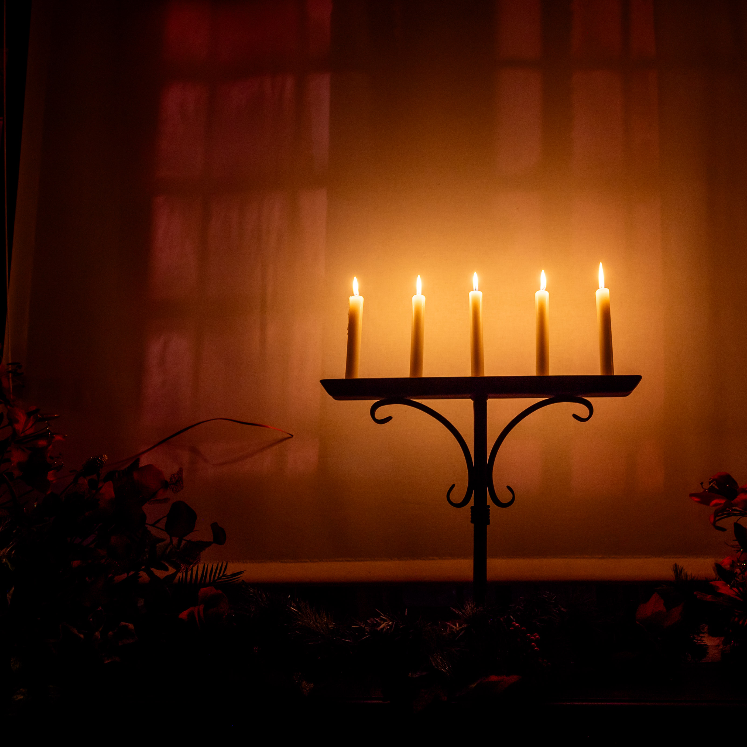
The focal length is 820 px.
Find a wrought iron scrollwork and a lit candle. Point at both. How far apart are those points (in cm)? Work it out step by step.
Wrought iron scrollwork: pixel (492, 450), depth: about 147.1 cm
Lit candle: pixel (605, 325), depth: about 143.5 cm
Offset across the image: about 29.4 cm
Depth offset = 147.1 - 143.5 = 3.6 cm
Straight-line distance = sqrt(offset across the image^2 + depth offset^2) = sqrt(29.4^2 + 3.6^2) = 29.6 cm
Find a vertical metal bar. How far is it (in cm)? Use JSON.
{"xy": [480, 501], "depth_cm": 144.8}
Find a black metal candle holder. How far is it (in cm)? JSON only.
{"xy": [480, 401], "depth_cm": 146.3}
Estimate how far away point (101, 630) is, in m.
1.237
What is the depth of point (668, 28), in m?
1.718
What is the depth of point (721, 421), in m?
1.651
